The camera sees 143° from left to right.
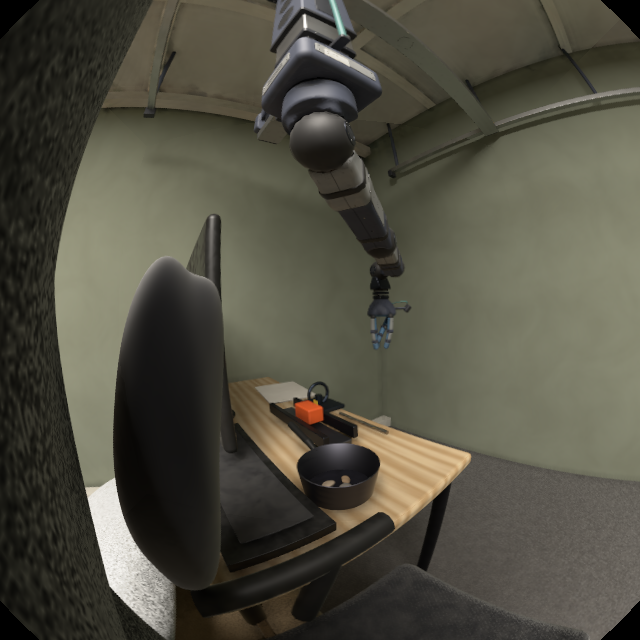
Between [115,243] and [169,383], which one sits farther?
[115,243]

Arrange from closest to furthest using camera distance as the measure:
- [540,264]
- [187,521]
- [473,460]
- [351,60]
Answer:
[187,521] → [351,60] → [540,264] → [473,460]

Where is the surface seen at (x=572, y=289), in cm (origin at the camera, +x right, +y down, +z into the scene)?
(154.3, -18.6, 101.6)

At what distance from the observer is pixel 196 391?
18.4cm

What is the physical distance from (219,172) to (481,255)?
6.587 ft

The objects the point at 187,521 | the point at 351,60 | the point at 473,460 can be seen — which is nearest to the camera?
the point at 187,521

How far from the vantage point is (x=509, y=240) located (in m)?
1.35

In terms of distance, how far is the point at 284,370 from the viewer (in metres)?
1.88

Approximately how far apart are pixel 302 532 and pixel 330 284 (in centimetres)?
190.5

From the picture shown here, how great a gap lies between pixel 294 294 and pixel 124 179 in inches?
61.01

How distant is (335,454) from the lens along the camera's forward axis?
1.994ft

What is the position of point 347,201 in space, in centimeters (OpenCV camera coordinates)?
(5.0, -21.6, 43.2)

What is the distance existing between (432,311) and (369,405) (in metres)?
1.08

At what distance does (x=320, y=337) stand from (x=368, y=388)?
75.1 centimetres

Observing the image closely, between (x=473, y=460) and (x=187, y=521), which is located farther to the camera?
(x=473, y=460)

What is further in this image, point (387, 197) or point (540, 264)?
point (387, 197)

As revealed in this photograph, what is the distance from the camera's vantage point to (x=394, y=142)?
6.705 feet

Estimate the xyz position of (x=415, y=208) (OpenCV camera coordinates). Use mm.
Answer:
(833, -972, 1987)

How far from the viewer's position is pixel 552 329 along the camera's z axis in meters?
1.15

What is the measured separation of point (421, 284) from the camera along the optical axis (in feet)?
6.65

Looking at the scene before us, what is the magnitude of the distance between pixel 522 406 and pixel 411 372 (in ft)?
3.40

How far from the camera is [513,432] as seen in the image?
1.35 meters

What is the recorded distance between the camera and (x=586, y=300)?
3.077 feet
